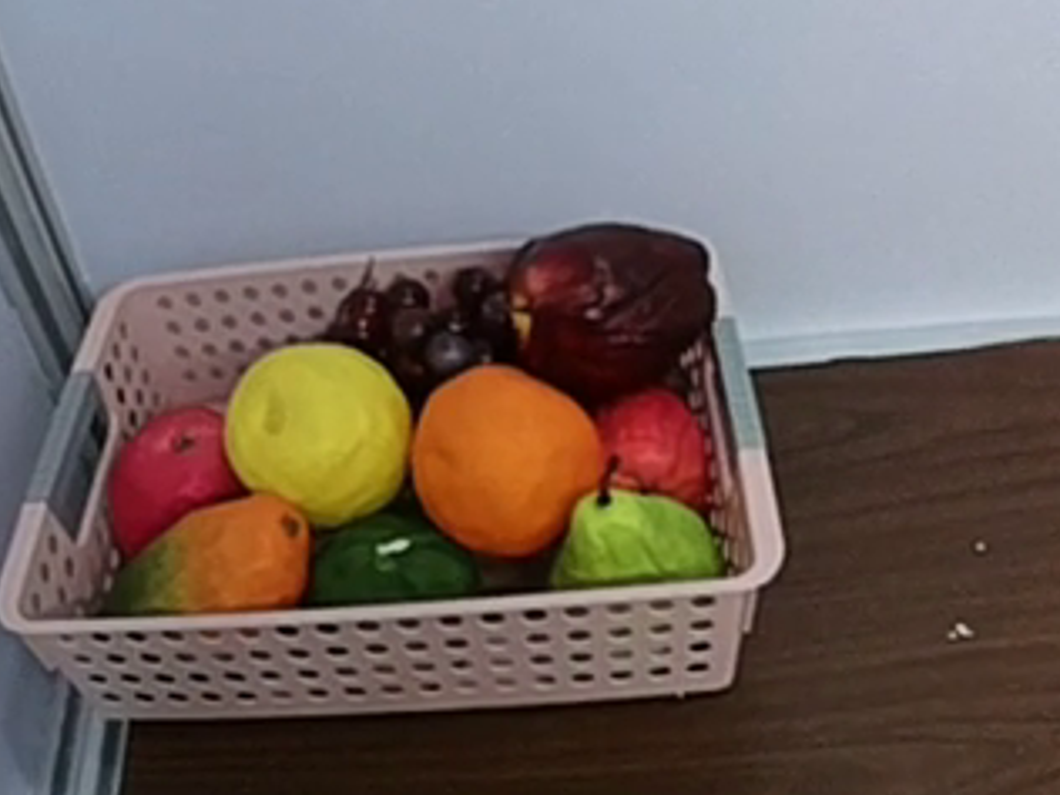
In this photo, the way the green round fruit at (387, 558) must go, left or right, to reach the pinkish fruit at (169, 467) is left.
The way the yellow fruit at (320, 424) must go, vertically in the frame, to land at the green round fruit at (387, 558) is down.
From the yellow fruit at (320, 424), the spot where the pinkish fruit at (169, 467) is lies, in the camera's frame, 0.071 m left, 0.017 m down and 0.030 m forward.
